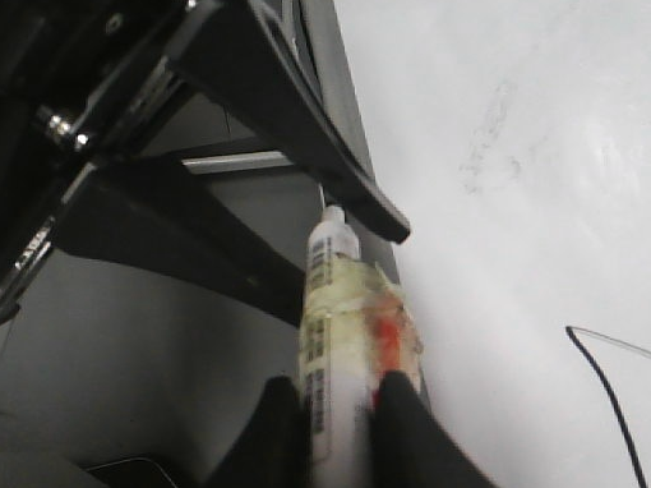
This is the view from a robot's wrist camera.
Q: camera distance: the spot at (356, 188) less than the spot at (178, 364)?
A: yep
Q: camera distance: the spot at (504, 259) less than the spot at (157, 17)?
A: nope
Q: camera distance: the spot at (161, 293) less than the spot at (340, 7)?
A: nope
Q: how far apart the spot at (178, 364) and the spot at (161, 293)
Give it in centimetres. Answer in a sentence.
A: In the real scene, the spot at (178, 364) and the spot at (161, 293) are separated by 17.2 centimeters, point to point.
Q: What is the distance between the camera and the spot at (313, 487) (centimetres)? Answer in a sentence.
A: The spot at (313, 487) lies at roughly 9.1 centimeters from the camera.
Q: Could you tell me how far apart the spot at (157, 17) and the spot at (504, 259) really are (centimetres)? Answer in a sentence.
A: The real-world distance between the spot at (157, 17) and the spot at (504, 259) is approximately 16.6 centimeters.
